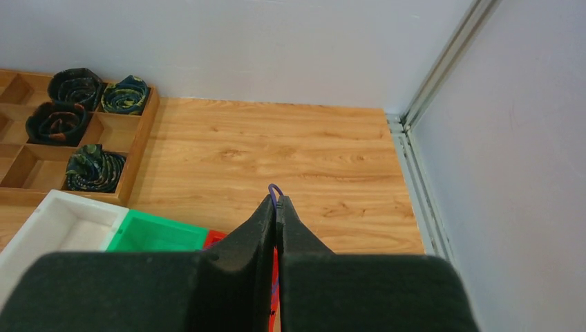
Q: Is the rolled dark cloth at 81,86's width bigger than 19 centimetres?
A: no
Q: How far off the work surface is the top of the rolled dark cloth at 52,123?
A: 7.8 centimetres
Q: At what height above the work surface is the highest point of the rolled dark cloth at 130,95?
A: 6.6 centimetres
